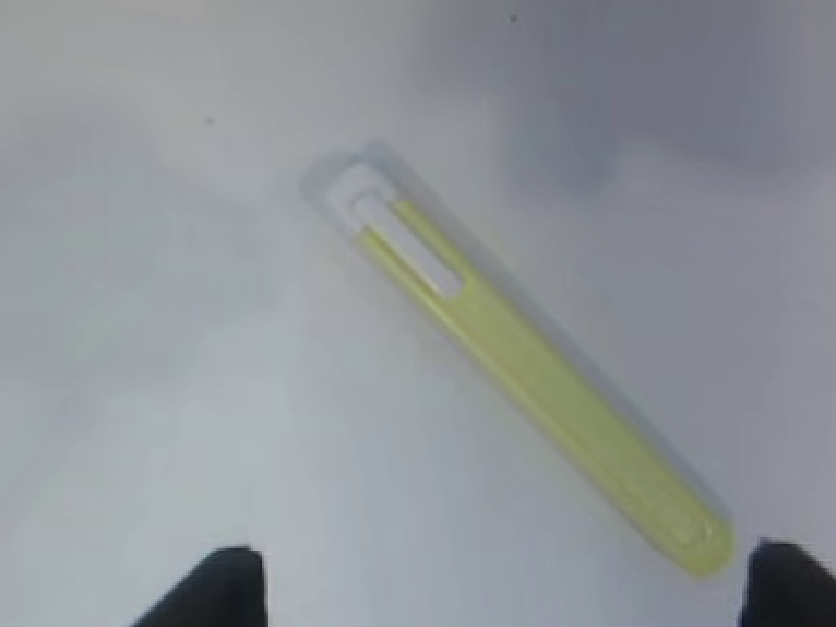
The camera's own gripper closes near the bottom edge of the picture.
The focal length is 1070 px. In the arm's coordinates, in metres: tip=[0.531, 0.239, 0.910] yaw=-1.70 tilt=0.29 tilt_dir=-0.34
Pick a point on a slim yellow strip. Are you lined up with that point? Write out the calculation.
Slim yellow strip: at (527, 376)
Going straight down, the gripper lands at: (459, 425)
Offset right in the image ≈ 0.015 m
Offset up in the image ≈ 0.013 m
Image right, in the arm's axes = (cos(yaw), sin(yaw)) = (cos(-1.70), sin(-1.70)) = (-0.129, -0.992)
Image up, in the arm's axes = (-sin(yaw), cos(yaw)) = (0.992, -0.129)
Move = offset right × image right + offset up × image up = 0.015 × (-0.129, -0.992) + 0.013 × (0.992, -0.129) = (0.011, -0.017) m
Target = tip + move = (0.531, 0.239) + (0.011, -0.017) = (0.542, 0.222) m
Distance to move = √(0.011² + (-0.017)²) = 0.02025 m
Lined up (within 0.02 m)? 0.02025 ≥ 0.02, so no
